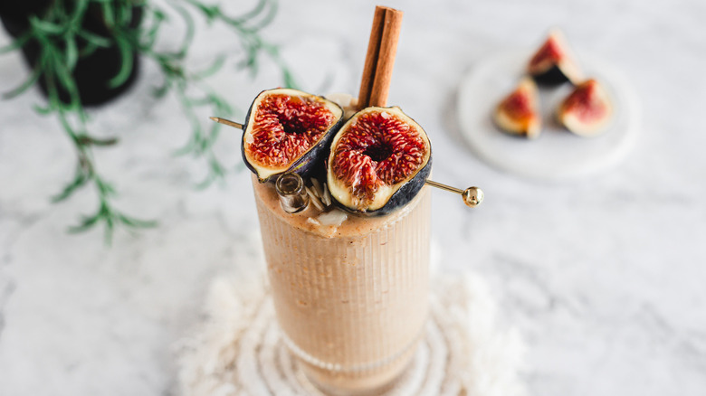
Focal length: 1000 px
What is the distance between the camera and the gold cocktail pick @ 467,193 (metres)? about 0.386 m
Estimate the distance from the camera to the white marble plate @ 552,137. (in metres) about 0.636 m
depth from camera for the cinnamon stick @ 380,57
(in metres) about 0.410 m
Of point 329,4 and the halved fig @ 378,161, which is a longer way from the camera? point 329,4
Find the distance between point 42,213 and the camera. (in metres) about 0.602 m
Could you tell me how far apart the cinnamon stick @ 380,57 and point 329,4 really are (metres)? about 0.318 m
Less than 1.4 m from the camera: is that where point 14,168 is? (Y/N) Y
